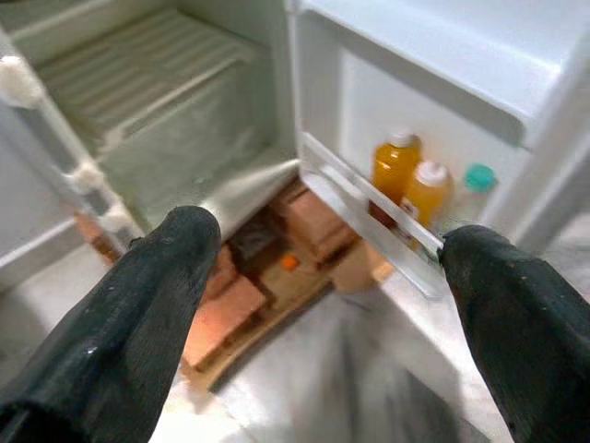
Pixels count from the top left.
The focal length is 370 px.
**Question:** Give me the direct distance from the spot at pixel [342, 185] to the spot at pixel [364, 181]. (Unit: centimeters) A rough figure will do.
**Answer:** 9

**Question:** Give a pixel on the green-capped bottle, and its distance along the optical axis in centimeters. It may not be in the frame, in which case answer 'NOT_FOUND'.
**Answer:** [477, 177], 40 cm

